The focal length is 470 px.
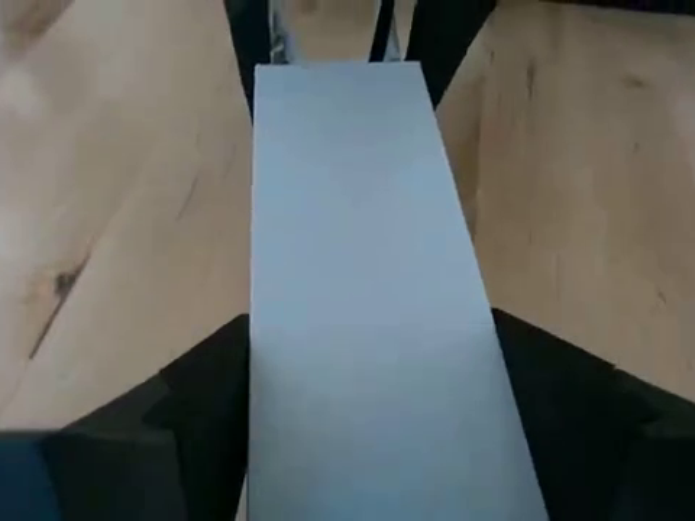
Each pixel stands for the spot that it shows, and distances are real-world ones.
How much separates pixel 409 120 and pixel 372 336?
0.201 ft

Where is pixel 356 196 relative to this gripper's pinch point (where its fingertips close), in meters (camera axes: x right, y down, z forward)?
(-0.003, -0.034, 0.002)

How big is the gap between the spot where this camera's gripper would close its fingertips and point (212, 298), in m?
0.067

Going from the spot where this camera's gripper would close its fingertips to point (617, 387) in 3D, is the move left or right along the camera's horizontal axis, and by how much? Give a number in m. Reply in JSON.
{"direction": "right", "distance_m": 0.035}

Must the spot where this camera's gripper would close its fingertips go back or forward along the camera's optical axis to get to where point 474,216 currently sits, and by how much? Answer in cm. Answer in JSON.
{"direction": "forward", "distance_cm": 6.5}

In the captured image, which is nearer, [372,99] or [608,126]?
[372,99]

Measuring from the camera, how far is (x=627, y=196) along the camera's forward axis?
0.182 m

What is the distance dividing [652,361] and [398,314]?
0.318 ft

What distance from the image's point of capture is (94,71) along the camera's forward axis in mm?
219

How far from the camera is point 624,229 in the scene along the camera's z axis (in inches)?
6.80

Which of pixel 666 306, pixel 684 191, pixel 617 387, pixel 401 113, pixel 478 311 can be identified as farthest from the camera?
pixel 684 191

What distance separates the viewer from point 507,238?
0.557 feet

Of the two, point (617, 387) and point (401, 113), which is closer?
point (617, 387)

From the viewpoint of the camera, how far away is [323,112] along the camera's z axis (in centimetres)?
12.5

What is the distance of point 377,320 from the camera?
9.6 centimetres

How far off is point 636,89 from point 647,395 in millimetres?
196

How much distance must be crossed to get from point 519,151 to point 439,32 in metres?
0.073

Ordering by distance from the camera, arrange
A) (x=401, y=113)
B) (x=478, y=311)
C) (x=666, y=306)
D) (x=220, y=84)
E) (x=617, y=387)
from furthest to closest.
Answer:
1. (x=220, y=84)
2. (x=666, y=306)
3. (x=401, y=113)
4. (x=478, y=311)
5. (x=617, y=387)

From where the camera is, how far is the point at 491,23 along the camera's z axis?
244mm

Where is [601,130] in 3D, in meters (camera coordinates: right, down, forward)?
(0.106, -0.054, 0.201)

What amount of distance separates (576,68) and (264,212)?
0.190m

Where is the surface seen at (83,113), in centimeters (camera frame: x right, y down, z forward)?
(-11.7, -6.5, 20.2)

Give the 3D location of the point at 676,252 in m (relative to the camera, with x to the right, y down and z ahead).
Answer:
(0.114, -0.003, 0.168)

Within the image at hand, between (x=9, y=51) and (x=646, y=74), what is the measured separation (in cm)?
30.8

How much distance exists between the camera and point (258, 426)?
8.2cm

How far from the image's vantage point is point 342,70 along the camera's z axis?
134mm

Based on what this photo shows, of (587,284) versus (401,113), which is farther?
(587,284)
